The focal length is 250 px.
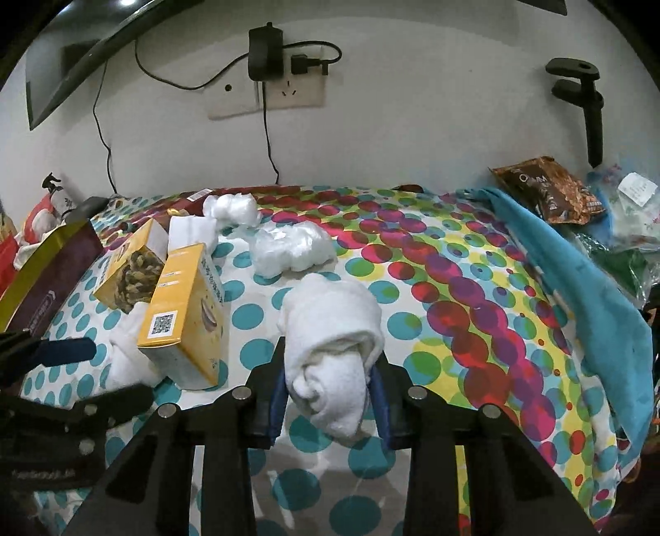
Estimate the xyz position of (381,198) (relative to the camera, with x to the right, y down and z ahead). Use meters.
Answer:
(0.066, -0.104, 0.309)

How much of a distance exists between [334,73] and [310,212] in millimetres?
186

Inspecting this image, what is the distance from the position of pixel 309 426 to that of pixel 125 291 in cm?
15.8

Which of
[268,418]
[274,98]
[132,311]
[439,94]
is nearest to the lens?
[268,418]

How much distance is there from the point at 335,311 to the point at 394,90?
0.971 feet

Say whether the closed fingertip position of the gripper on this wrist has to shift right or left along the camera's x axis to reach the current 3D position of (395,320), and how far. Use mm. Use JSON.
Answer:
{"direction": "right", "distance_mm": 45}

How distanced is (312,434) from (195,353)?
7.6cm

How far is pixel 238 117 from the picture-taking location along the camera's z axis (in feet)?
0.942

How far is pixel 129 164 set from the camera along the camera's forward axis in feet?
1.130

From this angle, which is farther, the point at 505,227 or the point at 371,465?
the point at 505,227

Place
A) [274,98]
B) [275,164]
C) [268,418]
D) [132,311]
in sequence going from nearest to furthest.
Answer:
[268,418]
[132,311]
[274,98]
[275,164]

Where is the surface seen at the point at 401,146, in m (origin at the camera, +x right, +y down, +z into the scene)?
(0.094, -0.176, 0.293)

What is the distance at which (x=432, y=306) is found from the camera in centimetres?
18.0

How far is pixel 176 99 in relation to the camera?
263 millimetres

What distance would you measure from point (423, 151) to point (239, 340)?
0.311m

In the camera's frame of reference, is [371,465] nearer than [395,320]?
Yes

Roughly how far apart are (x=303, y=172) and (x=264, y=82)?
0.478ft

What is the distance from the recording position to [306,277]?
0.405 ft

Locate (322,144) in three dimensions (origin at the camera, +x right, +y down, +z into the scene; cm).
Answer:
(-1.0, -18.3, 30.8)

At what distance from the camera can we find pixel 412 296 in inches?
7.44

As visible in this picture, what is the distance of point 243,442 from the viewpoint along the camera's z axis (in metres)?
0.058

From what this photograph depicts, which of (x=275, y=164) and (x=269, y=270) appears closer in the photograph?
(x=269, y=270)

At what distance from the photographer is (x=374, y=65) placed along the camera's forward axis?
221 mm

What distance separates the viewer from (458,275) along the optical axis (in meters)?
0.204

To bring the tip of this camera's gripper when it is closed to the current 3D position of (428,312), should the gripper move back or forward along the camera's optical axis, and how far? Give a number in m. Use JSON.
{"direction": "forward", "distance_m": 0.048}

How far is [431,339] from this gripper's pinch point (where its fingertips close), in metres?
0.075

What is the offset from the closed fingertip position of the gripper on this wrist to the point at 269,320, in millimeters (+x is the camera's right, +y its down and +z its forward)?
(-45, -8, 49)
